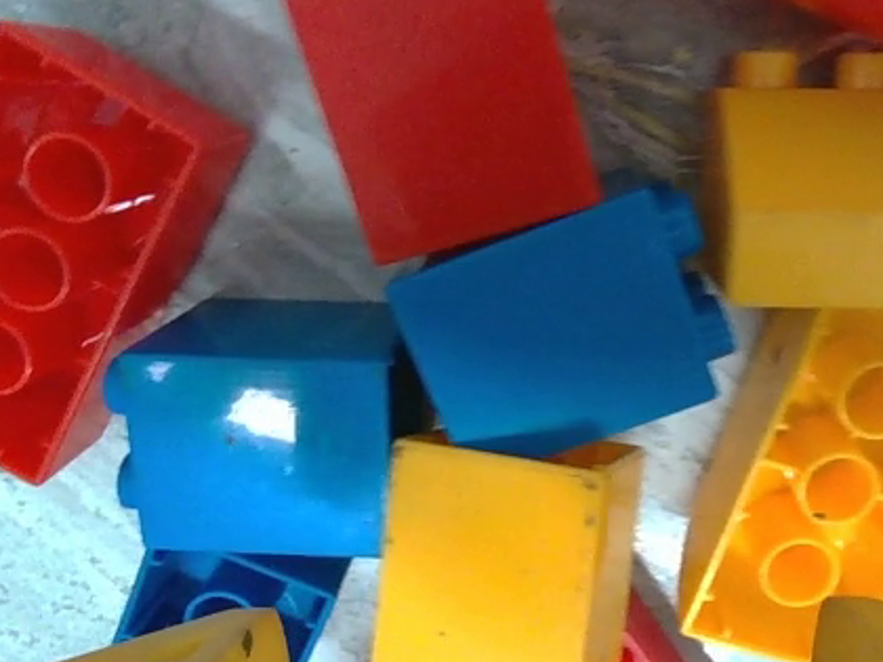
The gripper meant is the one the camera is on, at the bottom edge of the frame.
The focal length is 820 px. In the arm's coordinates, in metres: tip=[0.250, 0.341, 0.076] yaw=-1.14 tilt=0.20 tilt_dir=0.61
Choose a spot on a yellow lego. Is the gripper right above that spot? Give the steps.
Yellow lego: pixel (509, 551)
Where the gripper would land: (556, 557)
Gap right in the image ≈ -0.006 m
Gap up in the image ≈ 0.001 m
Image right, in the arm's axes = (cos(yaw), sin(yaw)) = (cos(-1.14), sin(-1.14)) = (0.418, -0.909)
Image up, in the arm's axes = (-sin(yaw), cos(yaw)) = (0.909, 0.418)
Move = gap right × image right + gap up × image up = -0.006 × (0.418, -0.909) + 0.001 × (0.909, 0.418) = (-0.002, 0.006) m
New position = tip + move = (0.250, 0.341) + (-0.002, 0.006) = (0.248, 0.347) m
Length of the move = √((-0.002)² + 0.006²) = 0.006 m
Lined up (within 0.02 m)? 0.006 < 0.02, so yes
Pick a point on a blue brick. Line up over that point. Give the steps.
Blue brick: pixel (566, 333)
Where the gripper would land: (556, 557)
Gap right in the image ≈ 0.002 m
Gap up in the image ≈ 0.030 m
Image right, in the arm's axes = (cos(yaw), sin(yaw)) = (cos(-1.14), sin(-1.14)) = (0.418, -0.909)
Image up, in the arm's axes = (-sin(yaw), cos(yaw)) = (0.909, 0.418)
Move = gap right × image right + gap up × image up = 0.002 × (0.418, -0.909) + 0.030 × (0.909, 0.418) = (0.028, 0.011) m
New position = tip + move = (0.250, 0.341) + (0.028, 0.011) = (0.278, 0.352) m
Length of the move = √(0.028² + 0.011²) = 0.030 m
Lined up before moving (within 0.02 m)? 0.030 ≥ 0.02, so no
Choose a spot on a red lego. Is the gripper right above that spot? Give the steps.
Red lego: pixel (85, 175)
Where the gripper would land: (556, 557)
Gap right in the image ≈ -0.069 m
Gap up in the image ≈ 0.053 m
Image right, in the arm's axes = (cos(yaw), sin(yaw)) = (cos(-1.14), sin(-1.14)) = (0.418, -0.909)
Image up, in the arm's axes = (-sin(yaw), cos(yaw)) = (0.909, 0.418)
Move = gap right × image right + gap up × image up = -0.069 × (0.418, -0.909) + 0.053 × (0.909, 0.418) = (0.019, 0.085) m
New position = tip + move = (0.250, 0.341) + (0.019, 0.085) = (0.269, 0.426) m
Length of the move = √(0.019² + 0.085²) = 0.087 m
Lined up (within 0.02 m)? 0.087 ≥ 0.02, so no
